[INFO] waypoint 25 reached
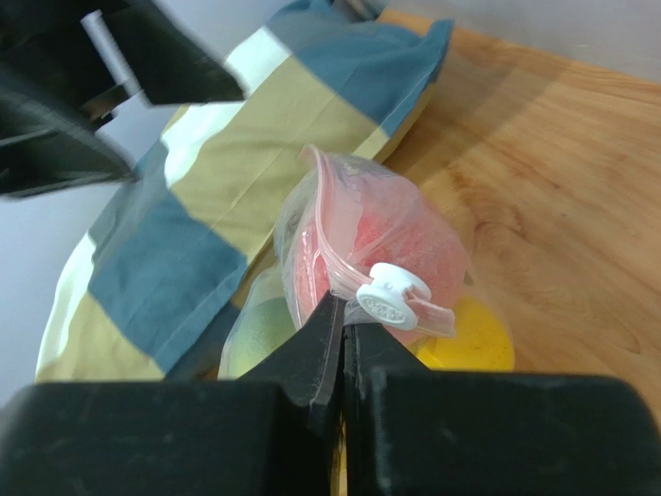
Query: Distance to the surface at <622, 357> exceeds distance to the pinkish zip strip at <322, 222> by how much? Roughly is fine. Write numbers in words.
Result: Ninety-four millimetres
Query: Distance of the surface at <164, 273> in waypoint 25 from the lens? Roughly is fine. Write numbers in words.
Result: Four hundred eighty-three millimetres
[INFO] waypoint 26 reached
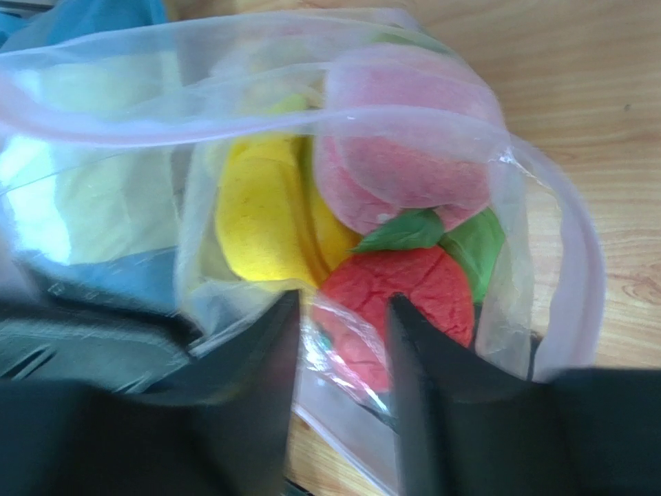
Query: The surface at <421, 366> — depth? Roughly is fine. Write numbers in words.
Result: Eighty-three millimetres
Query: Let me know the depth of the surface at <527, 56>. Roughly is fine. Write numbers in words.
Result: Two hundred seventy millimetres
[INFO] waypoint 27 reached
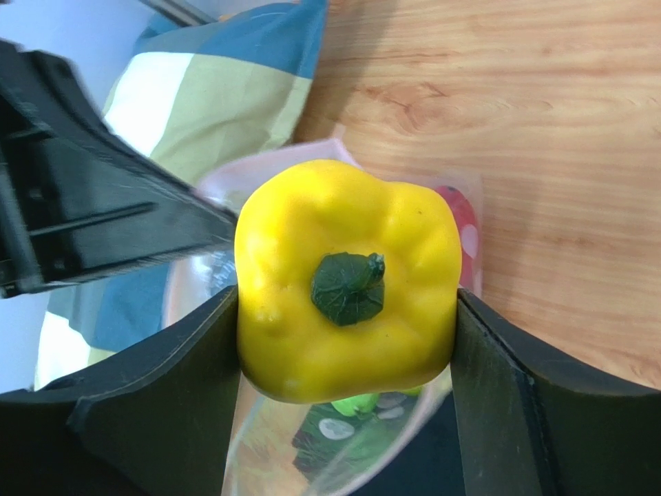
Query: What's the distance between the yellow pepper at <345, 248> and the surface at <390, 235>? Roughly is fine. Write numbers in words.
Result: Thirteen millimetres
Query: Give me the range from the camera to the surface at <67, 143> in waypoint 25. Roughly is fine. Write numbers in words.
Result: One hundred seventy millimetres
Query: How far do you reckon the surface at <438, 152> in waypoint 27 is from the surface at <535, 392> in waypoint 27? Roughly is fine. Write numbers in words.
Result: Three hundred ninety-eight millimetres
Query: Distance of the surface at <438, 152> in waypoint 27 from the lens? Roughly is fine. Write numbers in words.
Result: Four hundred forty-four millimetres
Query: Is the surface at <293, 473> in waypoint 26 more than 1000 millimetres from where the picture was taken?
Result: No
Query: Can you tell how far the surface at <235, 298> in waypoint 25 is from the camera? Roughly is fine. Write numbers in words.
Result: Four hundred seventy-four millimetres
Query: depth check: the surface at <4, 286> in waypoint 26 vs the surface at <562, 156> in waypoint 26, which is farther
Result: The surface at <562, 156> in waypoint 26
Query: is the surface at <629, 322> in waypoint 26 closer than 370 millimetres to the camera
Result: Yes
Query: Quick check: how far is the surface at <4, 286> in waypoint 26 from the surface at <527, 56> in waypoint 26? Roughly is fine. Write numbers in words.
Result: Two hundred eighty-eight millimetres
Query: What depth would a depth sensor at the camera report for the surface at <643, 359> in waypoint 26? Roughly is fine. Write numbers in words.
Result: Two hundred seventy-eight millimetres
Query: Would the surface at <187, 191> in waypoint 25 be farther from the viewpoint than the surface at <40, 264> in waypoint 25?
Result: No
